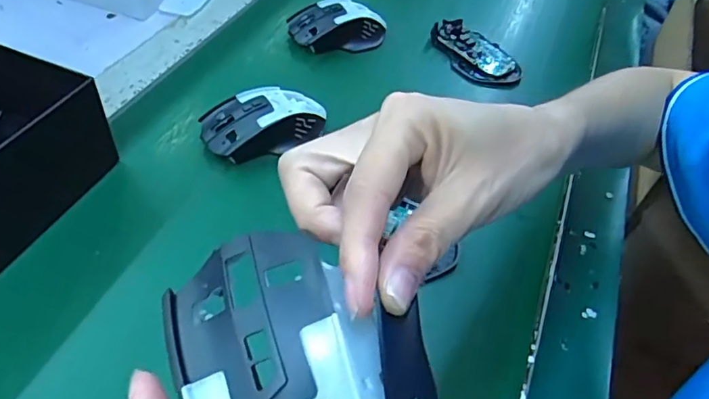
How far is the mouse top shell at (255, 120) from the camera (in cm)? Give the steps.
Edge pixels: (200, 136), (325, 109)
Actual size ~ 11.3 cm
Size in the image = sqrt((325 - 200)**2 + (136 - 109)**2) = 128 px
Focal length ~ 540 px
Depth = focal length * actual size / size in the image = 540 * 11.3 / 128 = 47.7 cm
